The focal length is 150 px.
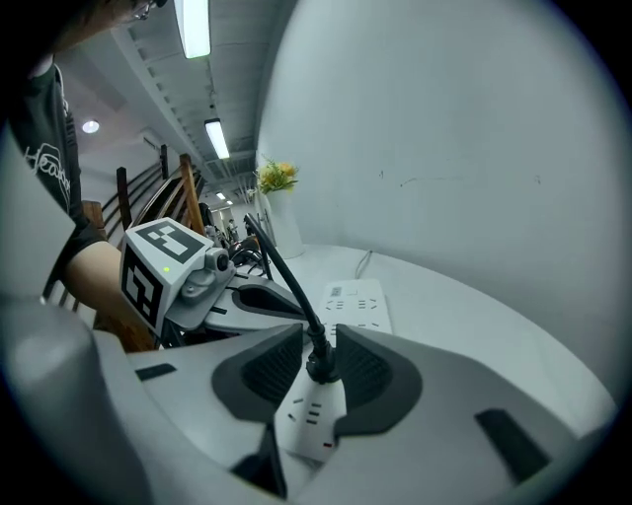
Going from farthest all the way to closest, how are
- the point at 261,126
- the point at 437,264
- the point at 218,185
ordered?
1. the point at 218,185
2. the point at 261,126
3. the point at 437,264

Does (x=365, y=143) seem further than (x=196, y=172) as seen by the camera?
No

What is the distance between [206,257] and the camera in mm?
129

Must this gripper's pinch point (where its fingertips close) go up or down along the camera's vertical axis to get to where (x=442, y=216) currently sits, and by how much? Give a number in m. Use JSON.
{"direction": "up", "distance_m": 0.122}

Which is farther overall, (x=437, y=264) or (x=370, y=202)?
(x=370, y=202)

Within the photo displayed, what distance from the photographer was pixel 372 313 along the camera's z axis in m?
0.162

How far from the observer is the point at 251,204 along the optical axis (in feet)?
10.864

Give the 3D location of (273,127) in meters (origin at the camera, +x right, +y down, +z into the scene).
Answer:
(-0.405, -1.157, 1.126)

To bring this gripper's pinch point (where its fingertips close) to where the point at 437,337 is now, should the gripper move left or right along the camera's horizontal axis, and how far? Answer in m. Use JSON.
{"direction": "right", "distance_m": 0.153}

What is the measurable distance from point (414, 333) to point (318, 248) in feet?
1.541

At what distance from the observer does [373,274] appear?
1.015 ft

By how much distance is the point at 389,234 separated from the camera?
380mm

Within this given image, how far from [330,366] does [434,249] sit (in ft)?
1.001

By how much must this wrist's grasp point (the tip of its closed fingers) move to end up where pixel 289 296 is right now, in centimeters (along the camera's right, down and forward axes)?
(-2.3, -0.2, 5.6)

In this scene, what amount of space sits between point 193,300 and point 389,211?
1.373ft

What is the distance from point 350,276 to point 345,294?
0.124 m

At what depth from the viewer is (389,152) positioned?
0.990 feet

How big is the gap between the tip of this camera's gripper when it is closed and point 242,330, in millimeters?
54

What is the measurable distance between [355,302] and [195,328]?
0.577ft

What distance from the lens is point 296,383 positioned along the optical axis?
0.341 ft

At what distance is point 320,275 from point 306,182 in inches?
24.13

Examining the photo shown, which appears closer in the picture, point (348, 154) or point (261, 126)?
point (348, 154)

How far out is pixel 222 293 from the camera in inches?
5.14

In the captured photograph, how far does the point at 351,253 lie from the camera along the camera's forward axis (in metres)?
0.453

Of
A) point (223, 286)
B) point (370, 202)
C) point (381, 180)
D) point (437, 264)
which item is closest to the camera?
point (223, 286)

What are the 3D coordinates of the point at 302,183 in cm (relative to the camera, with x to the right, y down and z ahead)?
(-8.3, -40.3, 84.2)

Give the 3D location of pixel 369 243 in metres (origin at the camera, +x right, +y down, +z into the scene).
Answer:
(0.171, -0.027, 0.462)
